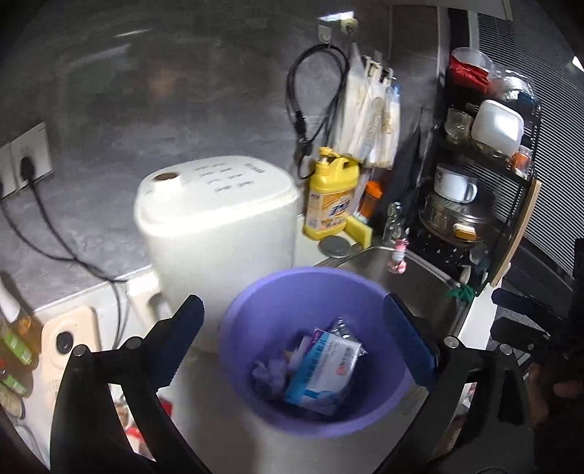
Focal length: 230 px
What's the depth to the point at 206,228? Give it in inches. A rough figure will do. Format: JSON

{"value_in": 8}

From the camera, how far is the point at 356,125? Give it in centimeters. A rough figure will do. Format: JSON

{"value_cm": 47}

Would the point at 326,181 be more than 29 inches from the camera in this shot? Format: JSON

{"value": false}

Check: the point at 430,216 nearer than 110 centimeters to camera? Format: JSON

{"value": true}

